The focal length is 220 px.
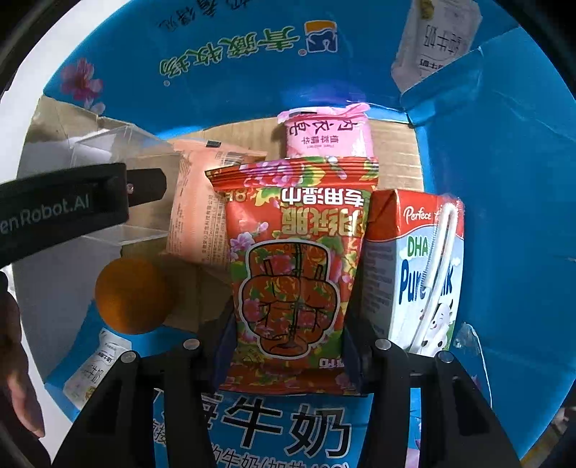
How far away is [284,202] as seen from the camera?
3.38 inches

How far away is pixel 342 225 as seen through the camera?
3.34 inches

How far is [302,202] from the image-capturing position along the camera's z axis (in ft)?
0.281

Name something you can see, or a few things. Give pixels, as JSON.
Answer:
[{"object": "orange", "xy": [131, 295]}, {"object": "milk carton", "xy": [417, 266]}, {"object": "pink packet", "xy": [325, 135]}, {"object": "peach packet", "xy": [200, 212]}, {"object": "red flowered snack packet", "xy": [291, 273]}, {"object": "clear box", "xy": [119, 154]}]
